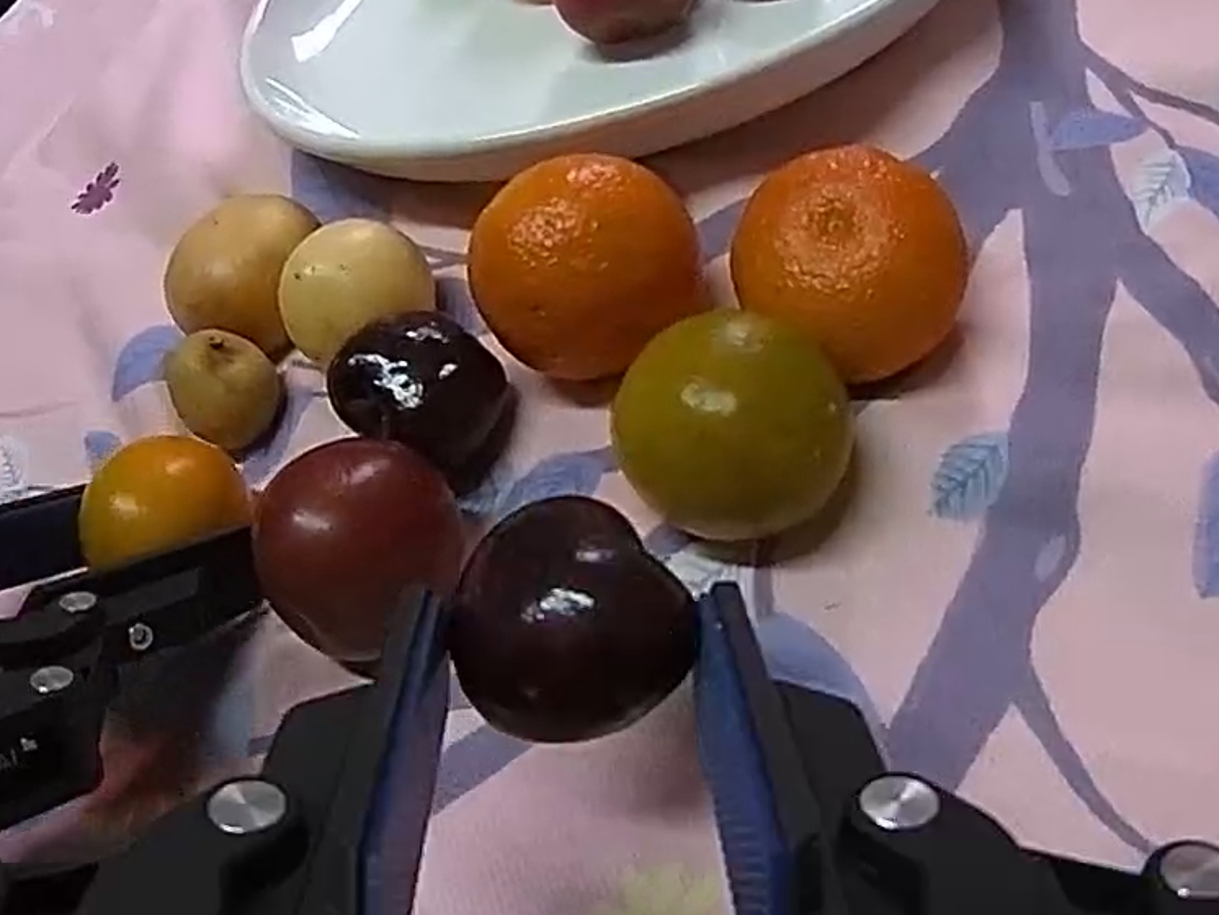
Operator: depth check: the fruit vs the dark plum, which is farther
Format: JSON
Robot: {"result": "fruit"}
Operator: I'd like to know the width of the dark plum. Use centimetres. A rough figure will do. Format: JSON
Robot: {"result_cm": 3}
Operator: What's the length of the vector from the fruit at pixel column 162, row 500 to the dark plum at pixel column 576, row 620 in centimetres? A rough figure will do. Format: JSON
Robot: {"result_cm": 11}
